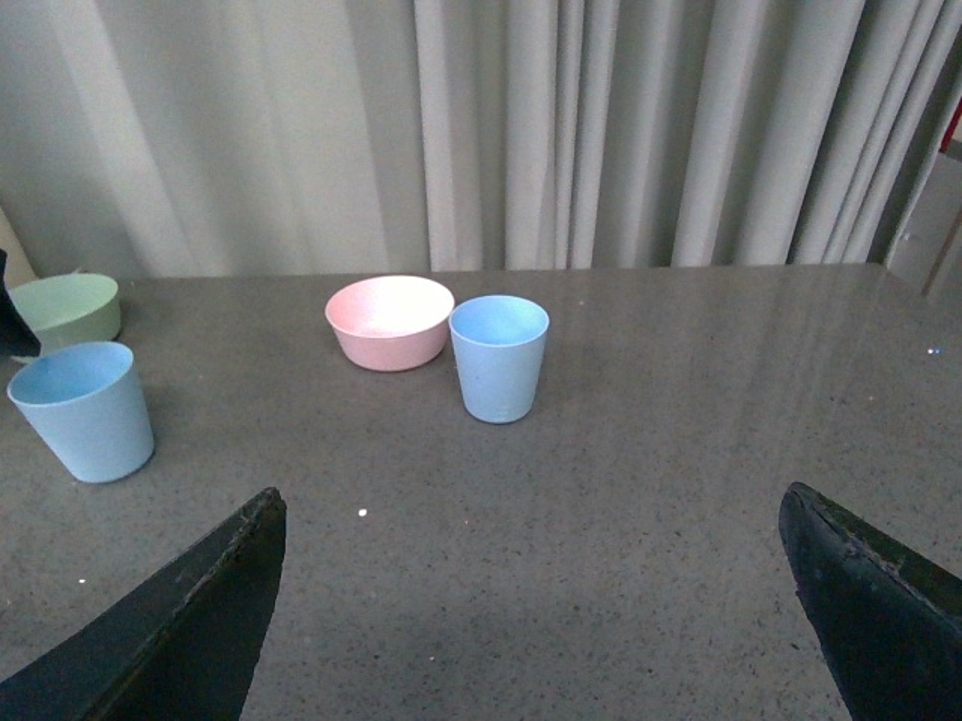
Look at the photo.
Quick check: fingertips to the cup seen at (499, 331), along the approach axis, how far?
14.7 inches
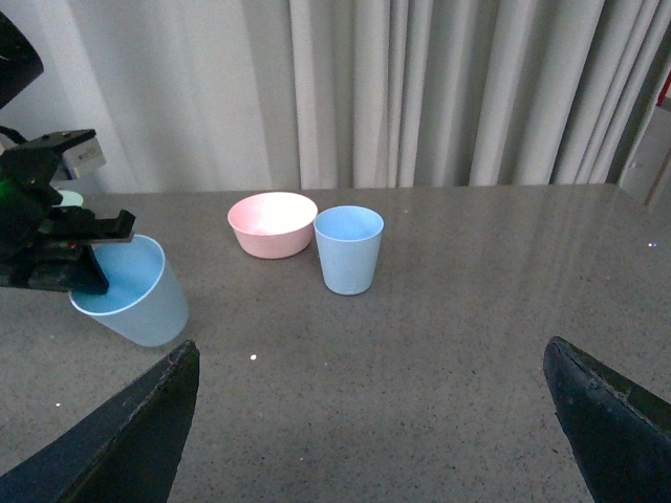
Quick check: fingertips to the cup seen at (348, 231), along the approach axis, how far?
14.7 inches
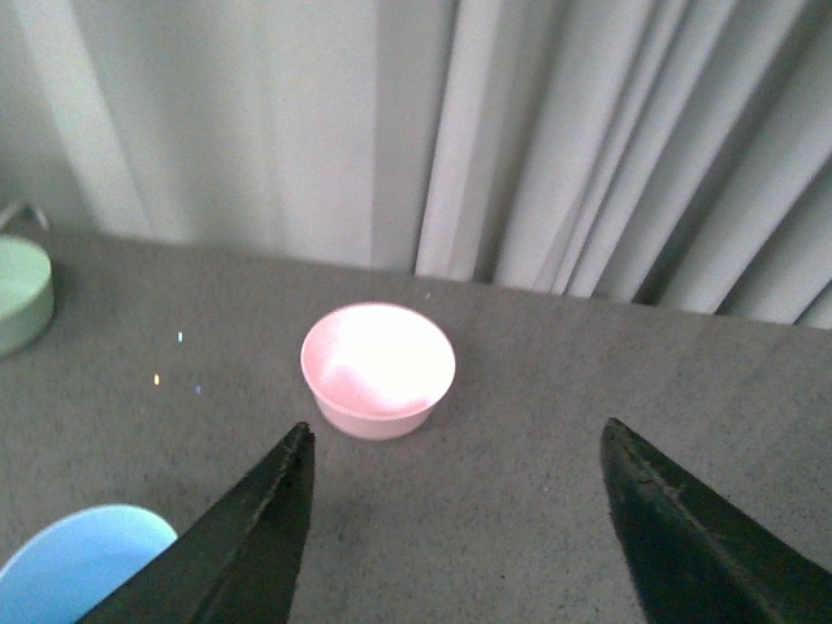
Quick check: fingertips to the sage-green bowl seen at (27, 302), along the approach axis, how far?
11.1 inches
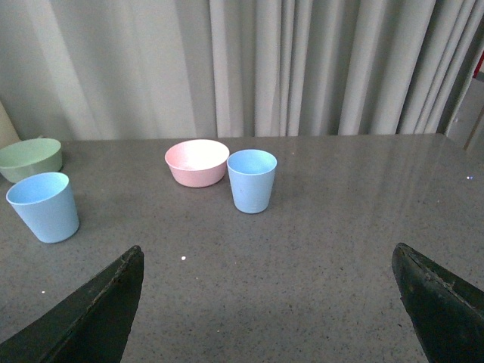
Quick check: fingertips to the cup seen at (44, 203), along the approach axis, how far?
9.7 inches
